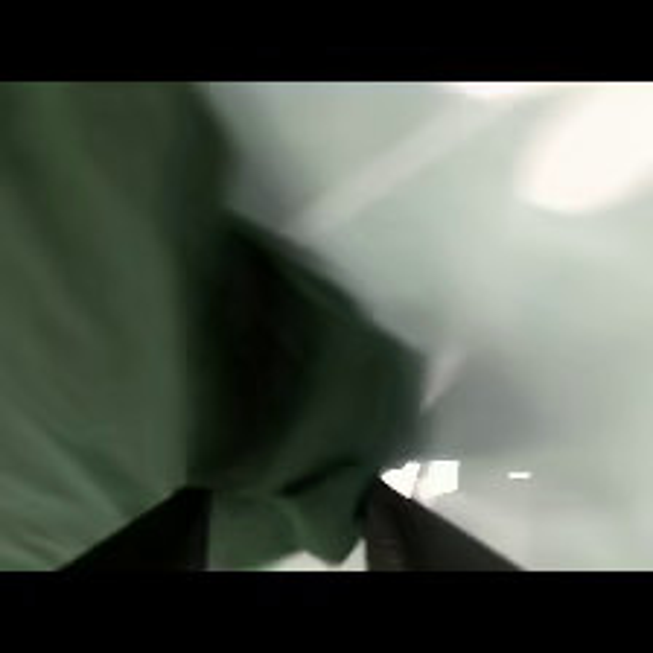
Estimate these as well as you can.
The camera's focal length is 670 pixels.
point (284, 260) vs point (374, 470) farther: Point (374, 470)
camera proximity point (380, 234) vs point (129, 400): Point (380, 234)
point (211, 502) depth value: 18.4 centimetres
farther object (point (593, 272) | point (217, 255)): Point (217, 255)
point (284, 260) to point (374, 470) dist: 6.6 centimetres
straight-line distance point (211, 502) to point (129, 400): 5.7 centimetres
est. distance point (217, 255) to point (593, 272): 8.7 centimetres
